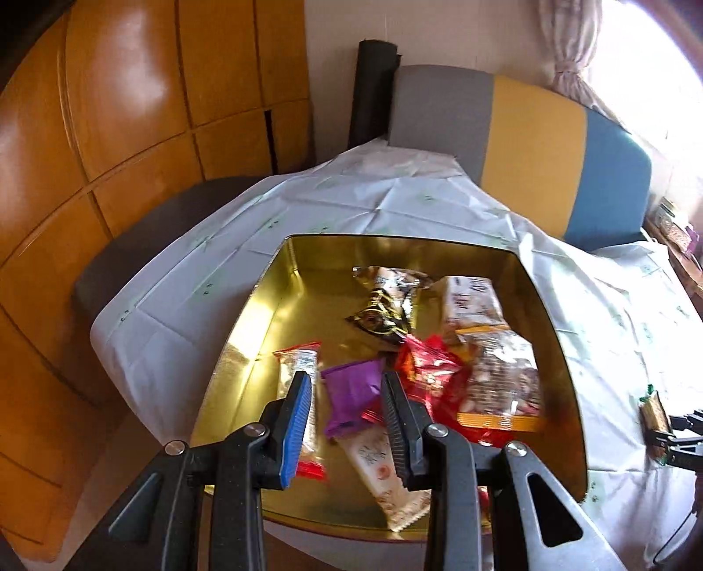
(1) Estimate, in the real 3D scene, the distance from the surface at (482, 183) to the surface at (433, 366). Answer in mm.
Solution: I get 904 millimetres.
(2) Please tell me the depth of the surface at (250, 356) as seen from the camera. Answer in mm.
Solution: Roughly 236 millimetres from the viewpoint.
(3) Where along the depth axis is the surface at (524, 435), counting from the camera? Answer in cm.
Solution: About 17.1 centimetres.
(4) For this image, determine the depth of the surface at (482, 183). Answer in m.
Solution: It's roughly 0.816 metres from the lens.
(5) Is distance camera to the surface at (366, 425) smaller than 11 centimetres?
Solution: no
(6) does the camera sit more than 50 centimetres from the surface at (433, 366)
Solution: no
